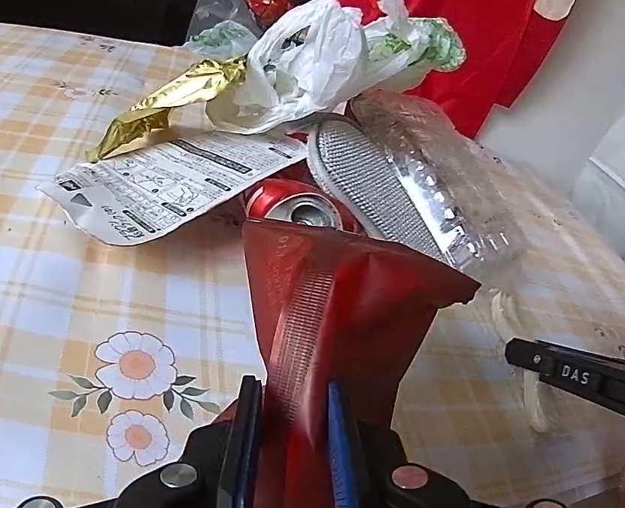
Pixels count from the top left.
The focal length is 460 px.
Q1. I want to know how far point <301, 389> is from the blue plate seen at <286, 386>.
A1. No blue plate in view.

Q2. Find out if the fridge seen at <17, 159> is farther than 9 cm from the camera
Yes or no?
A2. No fridge in view.

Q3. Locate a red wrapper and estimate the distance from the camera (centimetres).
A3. <333, 341>, 11.9 cm

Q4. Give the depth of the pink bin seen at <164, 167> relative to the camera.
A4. Not visible.

